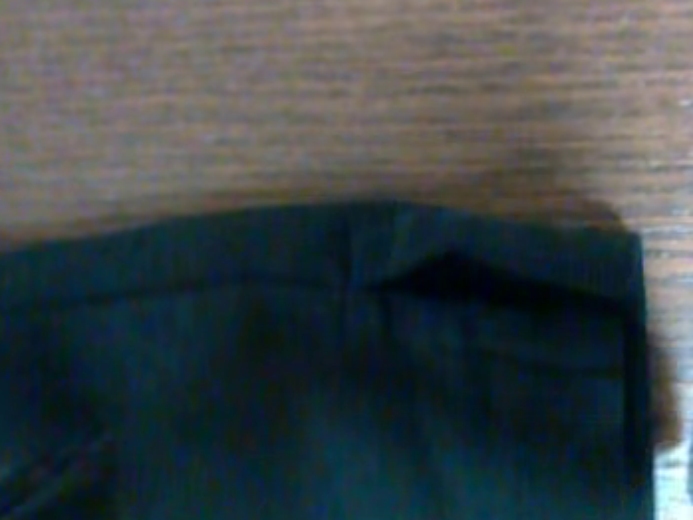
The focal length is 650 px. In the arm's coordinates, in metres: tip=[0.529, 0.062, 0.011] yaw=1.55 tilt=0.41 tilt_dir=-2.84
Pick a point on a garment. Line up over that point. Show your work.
Garment: pixel (354, 368)
Spot straight below the gripper: (397, 427)
Gap right in the image ≈ -0.007 m
Gap up in the image ≈ 0.011 m
Image right, in the arm's axes = (cos(yaw), sin(yaw)) = (cos(1.55), sin(1.55)) = (0.021, 1.000)
Image up, in the arm's axes = (-sin(yaw), cos(yaw)) = (-1.000, 0.021)
Move = gap right * image right + gap up * image up = -0.007 * (0.021, 1.000) + 0.011 * (-1.000, 0.021) = (-0.011, -0.007) m
Goal = tip + move = (0.529, 0.062) + (-0.011, -0.007) = (0.518, 0.055) m
Length of the move = sqrt((-0.011)^2 + (-0.007)^2) = 0.013 m
Lined up before moving (within 0.02 m)? 0.013 < 0.02, so yes
